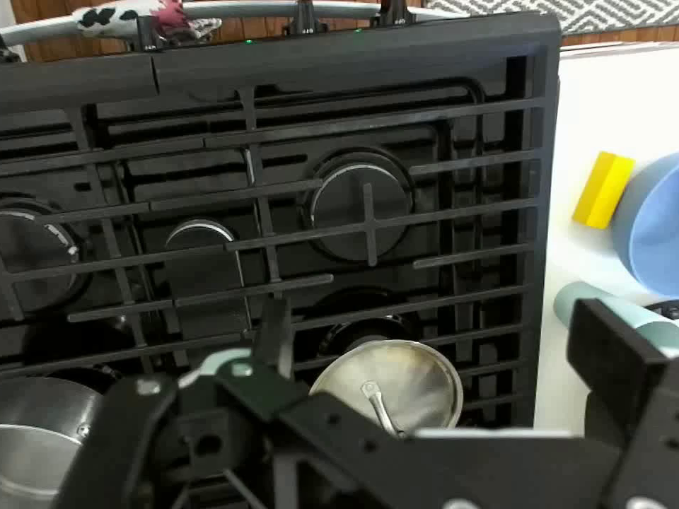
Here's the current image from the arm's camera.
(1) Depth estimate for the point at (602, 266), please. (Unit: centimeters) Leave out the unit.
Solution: 65.1
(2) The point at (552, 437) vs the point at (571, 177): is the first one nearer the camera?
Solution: Yes
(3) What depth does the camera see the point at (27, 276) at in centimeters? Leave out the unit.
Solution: 49.1
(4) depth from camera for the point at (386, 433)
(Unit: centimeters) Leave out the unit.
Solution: 8.9
